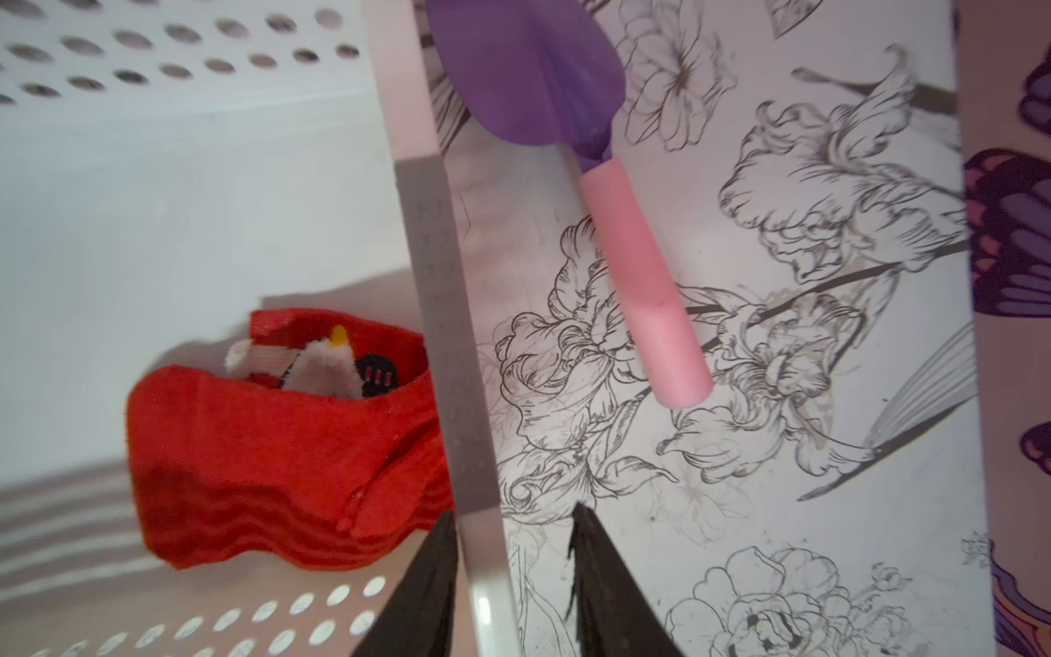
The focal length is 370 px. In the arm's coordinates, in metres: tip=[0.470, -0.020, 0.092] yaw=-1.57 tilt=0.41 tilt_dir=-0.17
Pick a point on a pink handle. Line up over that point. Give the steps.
Pink handle: pixel (651, 302)
Where the gripper would land: (518, 532)
Offset right in the picture ≈ 0.056 m
Offset up in the picture ≈ 0.056 m
Picture right, in the arm's axes = (cos(yaw), sin(yaw)) = (cos(-1.57), sin(-1.57)) = (0.001, -1.000)
Picture up, in the arm's axes = (-sin(yaw), cos(yaw)) = (1.000, 0.001)
Move = offset right * picture right + offset up * picture up = 0.056 * (0.001, -1.000) + 0.056 * (1.000, 0.001) = (0.056, -0.056) m
New position = tip + move = (0.470, -0.020) + (0.056, -0.056) = (0.526, -0.076) m
Length of the move = sqrt(0.056^2 + (-0.056)^2) = 0.079 m
Lined up before moving (within 0.02 m)? 0.079 >= 0.02, so no
